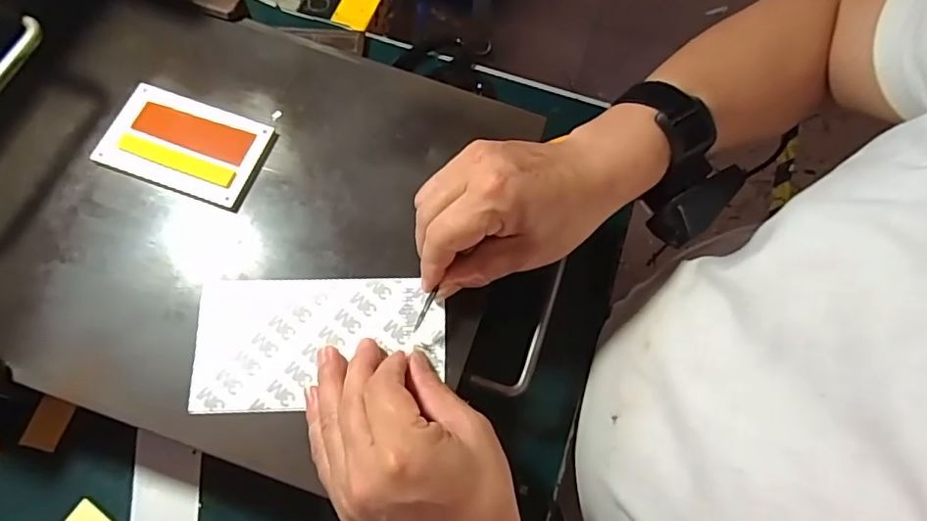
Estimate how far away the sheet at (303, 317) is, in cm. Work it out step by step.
Edge pixels: (194, 349), (445, 345)
Actual size ≈ 15.5 cm
Size in the image = √((445 − 194)² + (349 − 345)²) = 251 px
Focal length ≈ 550 px
Depth = focal length × actual size / size in the image = 550 × 15.5 / 251 = 34.0 cm
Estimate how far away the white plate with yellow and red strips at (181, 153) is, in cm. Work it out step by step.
Edge pixels: (113, 120), (255, 170)
Actual size ≈ 10.2 cm
Size in the image = √((255 − 113)² + (170 − 120)²) = 151 px
Depth = focal length × actual size / size in the image = 550 × 10.2 / 151 = 37.2 cm
